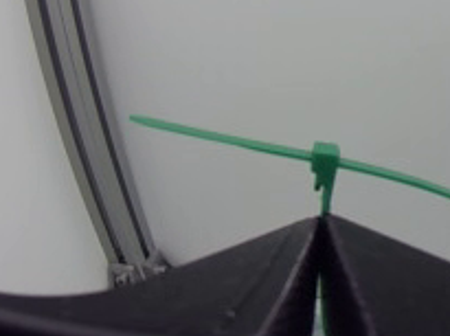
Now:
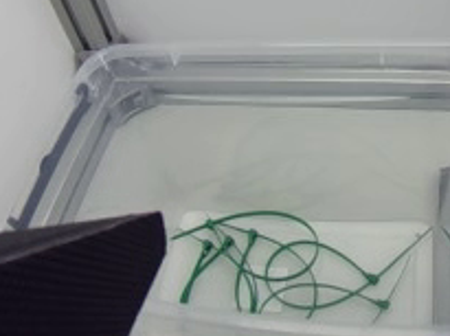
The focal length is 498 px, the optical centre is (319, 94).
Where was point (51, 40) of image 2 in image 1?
[84, 248]
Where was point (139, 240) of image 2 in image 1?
on the gripper
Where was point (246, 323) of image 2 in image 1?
out of view
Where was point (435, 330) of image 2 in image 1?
out of view
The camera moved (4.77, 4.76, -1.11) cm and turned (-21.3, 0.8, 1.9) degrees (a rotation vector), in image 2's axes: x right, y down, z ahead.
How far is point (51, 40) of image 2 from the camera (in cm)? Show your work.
In image 1: (84, 248)
Lens distortion: too large to triangulate
Estimated depth ≈ 46.8 cm
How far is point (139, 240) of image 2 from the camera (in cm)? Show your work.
In image 1: it moves with the camera, so can't triangulate
Estimated depth ≈ 9.3 cm
